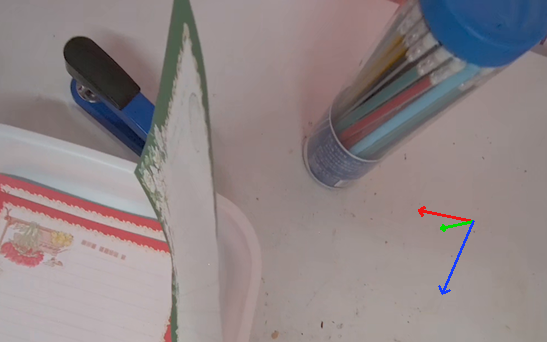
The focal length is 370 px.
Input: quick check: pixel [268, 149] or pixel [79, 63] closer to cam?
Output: Pixel [79, 63]
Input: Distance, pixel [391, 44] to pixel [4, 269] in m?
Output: 0.327 m
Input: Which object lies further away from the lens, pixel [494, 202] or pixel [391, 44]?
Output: Pixel [494, 202]
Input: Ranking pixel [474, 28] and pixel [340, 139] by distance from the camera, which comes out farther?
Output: Pixel [340, 139]
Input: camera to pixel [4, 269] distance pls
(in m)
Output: 0.280 m
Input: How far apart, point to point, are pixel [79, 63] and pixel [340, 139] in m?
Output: 0.221 m
